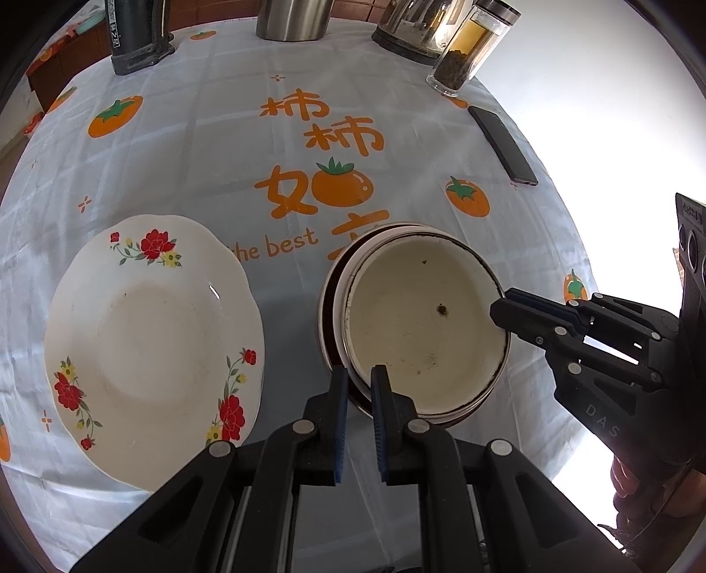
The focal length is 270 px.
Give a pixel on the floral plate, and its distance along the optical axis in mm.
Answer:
(150, 335), 146 mm

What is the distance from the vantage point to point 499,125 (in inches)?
13.66

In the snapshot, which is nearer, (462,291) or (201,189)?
(462,291)

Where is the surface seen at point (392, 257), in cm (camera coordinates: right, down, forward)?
(2.2, -2.7, 15.9)

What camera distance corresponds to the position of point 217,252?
14.8 centimetres

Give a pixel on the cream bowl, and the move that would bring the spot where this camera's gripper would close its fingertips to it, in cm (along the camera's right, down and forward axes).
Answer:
(419,326), offset (4.4, -1.9, 5.2)

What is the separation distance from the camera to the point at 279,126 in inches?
9.10

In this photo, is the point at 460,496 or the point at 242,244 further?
the point at 242,244

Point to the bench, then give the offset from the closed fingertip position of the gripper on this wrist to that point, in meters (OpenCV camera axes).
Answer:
[185, 146], offset (-0.171, -0.194, 0.068)

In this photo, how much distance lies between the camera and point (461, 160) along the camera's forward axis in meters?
0.292

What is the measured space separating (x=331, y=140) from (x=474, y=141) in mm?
221

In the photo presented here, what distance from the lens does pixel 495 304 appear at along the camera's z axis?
0.492 feet

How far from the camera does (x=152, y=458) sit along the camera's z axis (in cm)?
12.2

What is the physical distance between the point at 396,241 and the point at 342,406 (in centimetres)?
9.8

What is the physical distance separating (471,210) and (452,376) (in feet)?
0.640

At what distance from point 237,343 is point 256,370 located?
22 mm

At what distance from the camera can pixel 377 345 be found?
0.175 m

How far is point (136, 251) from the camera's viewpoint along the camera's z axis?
0.140 m

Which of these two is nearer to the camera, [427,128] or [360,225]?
[360,225]

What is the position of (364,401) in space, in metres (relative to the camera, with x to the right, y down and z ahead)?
(0.005, 0.050, 0.132)
